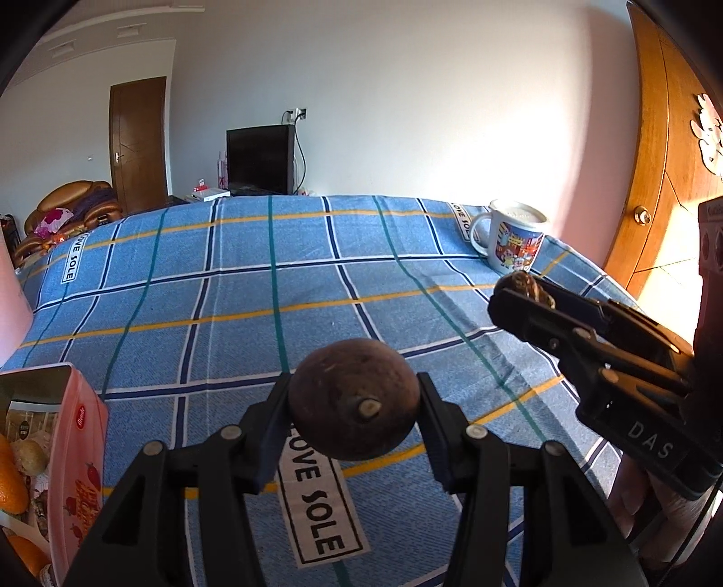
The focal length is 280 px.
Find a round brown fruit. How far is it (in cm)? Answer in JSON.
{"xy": [355, 398], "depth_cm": 8.3}
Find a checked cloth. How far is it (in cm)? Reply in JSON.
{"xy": [226, 289], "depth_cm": 26.6}
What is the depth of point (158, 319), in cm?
21.6
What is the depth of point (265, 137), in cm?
136.4
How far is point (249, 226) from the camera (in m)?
0.32
